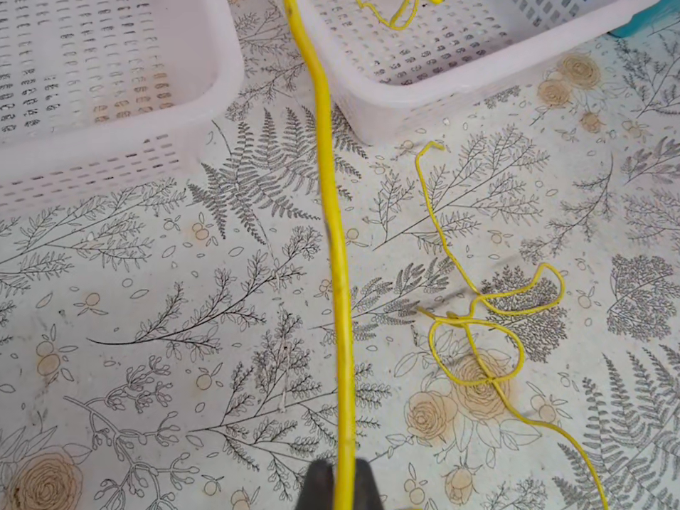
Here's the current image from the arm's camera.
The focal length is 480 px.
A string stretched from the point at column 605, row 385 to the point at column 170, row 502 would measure 0.28 m.
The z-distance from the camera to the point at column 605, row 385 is 0.32 m.
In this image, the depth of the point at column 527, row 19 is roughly 0.42 m.
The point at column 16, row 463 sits 0.28 m from the camera.
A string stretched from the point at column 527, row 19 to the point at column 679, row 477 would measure 0.35 m.
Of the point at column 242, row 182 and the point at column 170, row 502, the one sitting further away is the point at column 242, row 182.
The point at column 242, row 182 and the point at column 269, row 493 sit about 0.19 m from each other.
